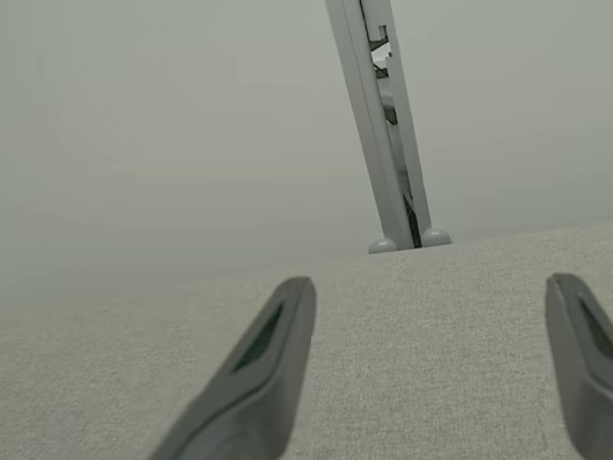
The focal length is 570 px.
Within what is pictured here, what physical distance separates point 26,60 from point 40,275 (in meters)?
0.292

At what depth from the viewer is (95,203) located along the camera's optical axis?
773 millimetres

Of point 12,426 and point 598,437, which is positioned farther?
point 12,426

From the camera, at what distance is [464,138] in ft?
2.113

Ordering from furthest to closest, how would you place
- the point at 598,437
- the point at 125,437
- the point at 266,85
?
the point at 266,85 > the point at 125,437 > the point at 598,437

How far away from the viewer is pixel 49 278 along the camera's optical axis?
846 mm

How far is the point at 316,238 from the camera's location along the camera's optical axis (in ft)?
2.430

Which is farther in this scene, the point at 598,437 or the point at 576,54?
the point at 576,54

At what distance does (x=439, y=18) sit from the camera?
0.586 metres

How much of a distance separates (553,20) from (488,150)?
16.1 cm

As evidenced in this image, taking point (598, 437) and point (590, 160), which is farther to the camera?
point (590, 160)

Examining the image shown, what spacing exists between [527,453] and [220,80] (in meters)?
0.533

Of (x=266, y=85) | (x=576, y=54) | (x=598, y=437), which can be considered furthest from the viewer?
(x=266, y=85)

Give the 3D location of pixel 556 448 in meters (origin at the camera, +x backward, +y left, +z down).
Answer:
(-0.241, -0.108, 0.096)

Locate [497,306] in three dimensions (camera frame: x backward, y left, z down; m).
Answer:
(-0.345, -0.117, 0.048)

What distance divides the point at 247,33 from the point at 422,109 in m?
0.207

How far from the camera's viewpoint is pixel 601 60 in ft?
1.844

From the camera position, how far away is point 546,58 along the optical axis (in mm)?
576

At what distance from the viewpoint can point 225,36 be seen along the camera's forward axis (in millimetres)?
639

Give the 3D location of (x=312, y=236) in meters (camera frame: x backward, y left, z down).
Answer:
(-0.740, -0.010, 0.008)

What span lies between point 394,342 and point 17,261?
65.9 centimetres

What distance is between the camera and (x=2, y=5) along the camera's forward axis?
0.675 m

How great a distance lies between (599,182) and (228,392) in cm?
65.2
